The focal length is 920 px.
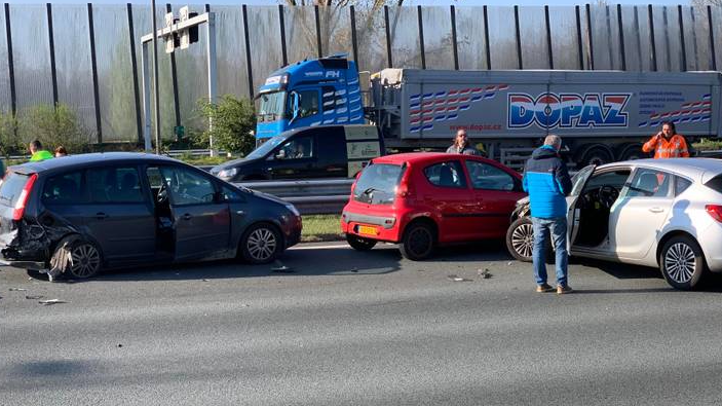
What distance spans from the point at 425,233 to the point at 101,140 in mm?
29993

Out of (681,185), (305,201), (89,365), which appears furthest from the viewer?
(305,201)

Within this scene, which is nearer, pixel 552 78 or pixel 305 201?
pixel 305 201

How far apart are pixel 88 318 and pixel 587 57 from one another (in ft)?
133

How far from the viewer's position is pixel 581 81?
2717 cm

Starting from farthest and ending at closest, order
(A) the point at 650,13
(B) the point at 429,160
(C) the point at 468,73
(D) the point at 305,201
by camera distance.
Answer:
(A) the point at 650,13 → (C) the point at 468,73 → (D) the point at 305,201 → (B) the point at 429,160

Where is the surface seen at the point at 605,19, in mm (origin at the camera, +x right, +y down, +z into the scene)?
(12283, -9239, 46139)

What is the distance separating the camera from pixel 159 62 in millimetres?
40858

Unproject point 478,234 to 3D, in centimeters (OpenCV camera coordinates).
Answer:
(158, 43, 1238)

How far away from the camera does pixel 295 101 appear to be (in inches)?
972

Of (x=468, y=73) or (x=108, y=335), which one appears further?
(x=468, y=73)

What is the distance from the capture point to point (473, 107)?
86.1 ft

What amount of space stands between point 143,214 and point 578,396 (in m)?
6.38

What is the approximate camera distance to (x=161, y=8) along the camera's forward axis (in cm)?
4119

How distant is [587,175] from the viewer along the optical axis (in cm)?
1102

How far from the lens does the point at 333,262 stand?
1195 centimetres

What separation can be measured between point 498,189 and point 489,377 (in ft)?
20.7

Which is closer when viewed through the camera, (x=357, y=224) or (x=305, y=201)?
(x=357, y=224)

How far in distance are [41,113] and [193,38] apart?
33.2 feet

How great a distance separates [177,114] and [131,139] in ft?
7.60

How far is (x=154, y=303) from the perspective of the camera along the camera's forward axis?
9270 millimetres

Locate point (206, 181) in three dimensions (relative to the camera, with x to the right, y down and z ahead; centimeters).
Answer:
(-193, -27, 1146)

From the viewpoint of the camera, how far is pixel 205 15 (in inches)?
1057
